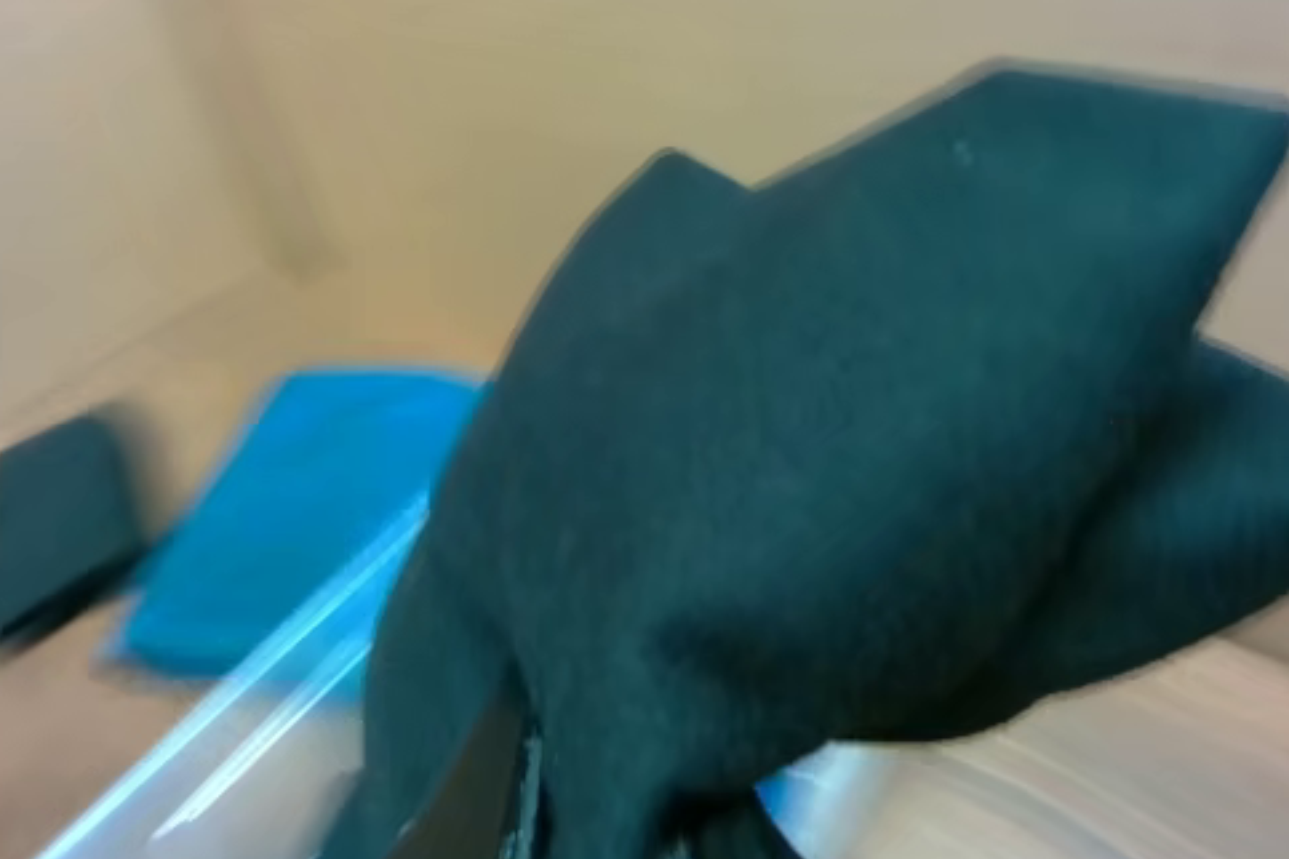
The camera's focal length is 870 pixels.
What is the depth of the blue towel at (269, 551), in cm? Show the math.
Real span ≈ 29.1 cm
Edges: (179, 676), (399, 372)
Span in the image = √((399 − 179)² + (676 − 372)²) = 375 px
Distance from the camera = focal length × real span / span in the image = 870 × 29.1 / 375 = 67.5 cm
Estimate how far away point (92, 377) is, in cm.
91.6
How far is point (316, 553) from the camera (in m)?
0.609
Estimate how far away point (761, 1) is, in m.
0.498
